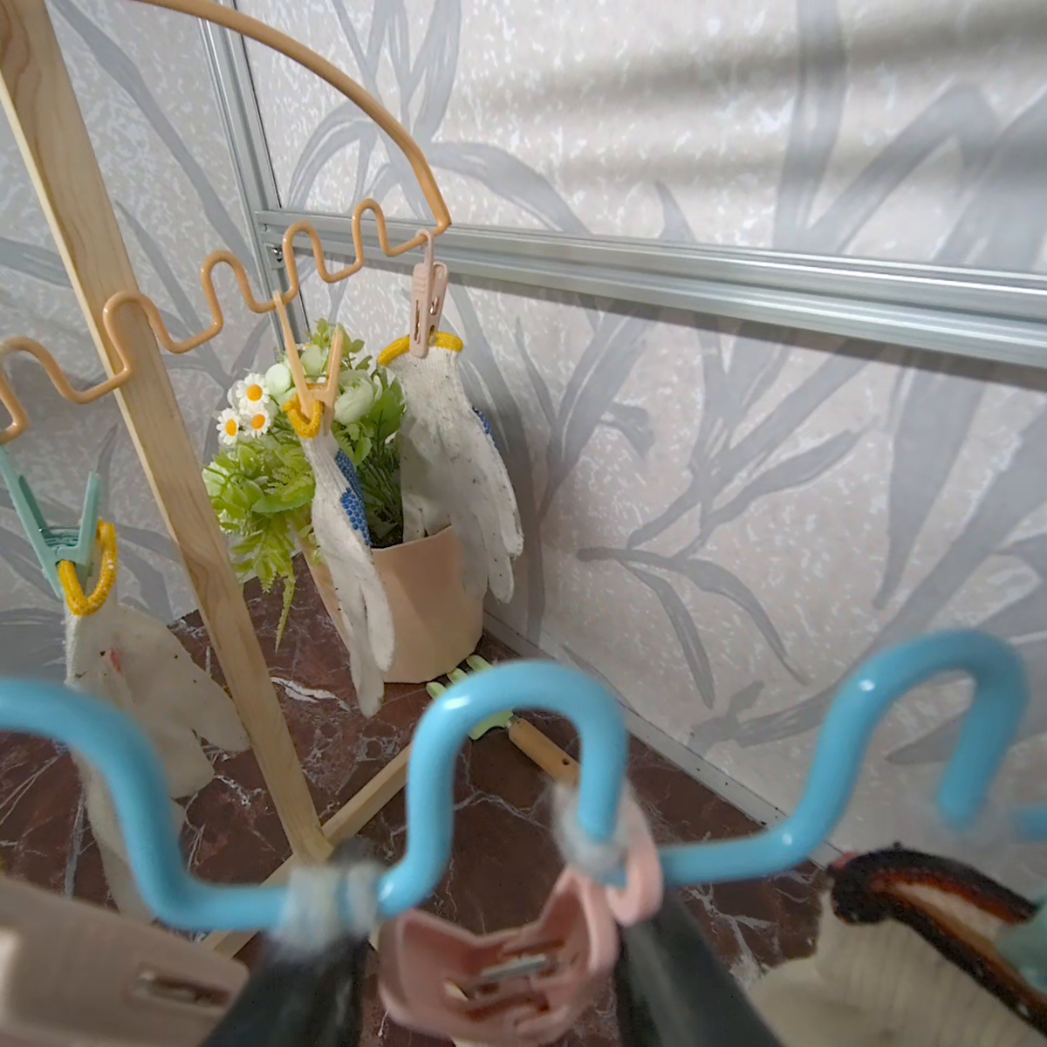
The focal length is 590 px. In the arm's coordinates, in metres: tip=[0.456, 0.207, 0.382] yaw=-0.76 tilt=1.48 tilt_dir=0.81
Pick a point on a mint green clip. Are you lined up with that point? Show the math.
Mint green clip: at (58, 543)
Spot straight below the gripper: (486, 862)
Offset right in the image: about -0.193 m
Offset up in the image: about 0.164 m
Image right, in the arm's axes = (cos(yaw), sin(yaw)) = (cos(-0.76), sin(-0.76)) = (0.725, -0.689)
Image up, in the arm's axes = (-sin(yaw), cos(yaw)) = (0.689, 0.725)
Move = offset right * image right + offset up * image up = -0.193 * (0.725, -0.689) + 0.164 * (0.689, 0.725) = (-0.027, 0.252) m
Goal = tip + move = (0.456, 0.207) + (-0.027, 0.252) = (0.429, 0.459) m
Length of the move = sqrt((-0.027)^2 + 0.252^2) = 0.253 m
Lined up (within 0.02 m)? 0.253 >= 0.02, so no
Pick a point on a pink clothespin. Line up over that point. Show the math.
Pink clothespin: at (429, 277)
Spot straight below the gripper: (486, 862)
Offset right in the image: about -0.036 m
Offset up in the image: about 0.354 m
Image right, in the arm's axes = (cos(yaw), sin(yaw)) = (cos(-0.76), sin(-0.76)) = (0.725, -0.689)
Image up, in the arm's axes = (-sin(yaw), cos(yaw)) = (0.689, 0.725)
Move = offset right * image right + offset up * image up = -0.036 * (0.725, -0.689) + 0.354 * (0.689, 0.725) = (0.218, 0.281) m
Goal = tip + move = (0.456, 0.207) + (0.218, 0.281) = (0.674, 0.488) m
Length of the move = sqrt(0.218^2 + 0.281^2) = 0.356 m
Lined up before the move (within 0.02 m)? 0.356 >= 0.02, so no
